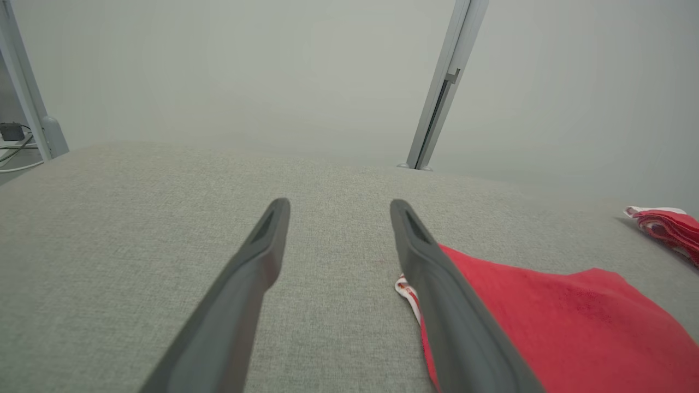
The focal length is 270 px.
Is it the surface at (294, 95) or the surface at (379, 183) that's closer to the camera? surface at (379, 183)
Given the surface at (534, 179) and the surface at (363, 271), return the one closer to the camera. surface at (363, 271)
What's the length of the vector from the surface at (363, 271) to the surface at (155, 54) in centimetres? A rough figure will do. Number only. 71
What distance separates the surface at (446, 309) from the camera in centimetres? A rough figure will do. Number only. 6
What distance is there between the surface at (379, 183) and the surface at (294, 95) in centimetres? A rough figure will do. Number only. 40
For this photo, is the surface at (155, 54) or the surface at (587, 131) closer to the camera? surface at (155, 54)
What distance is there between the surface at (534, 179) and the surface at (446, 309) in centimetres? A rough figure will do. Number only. 89
